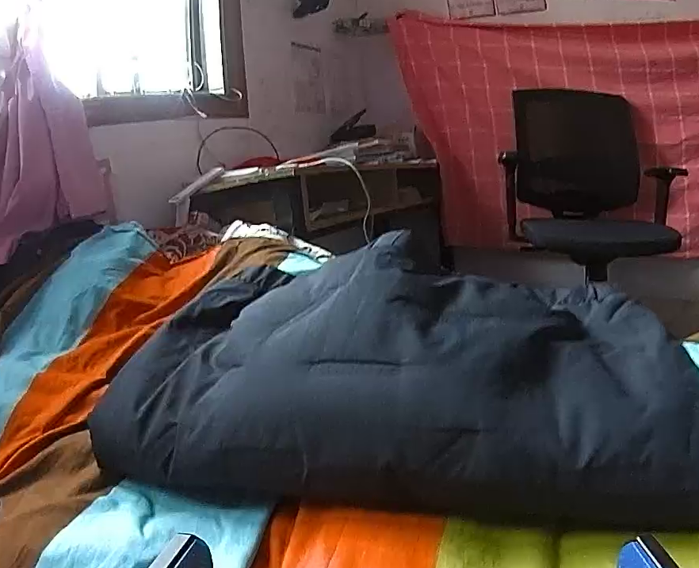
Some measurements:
- the spot at column 201, row 420 depth value: 34 centimeters
- the jacket at column 423, row 396 depth (from camera): 28 centimeters
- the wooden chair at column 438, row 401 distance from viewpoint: can't see any wooden chair
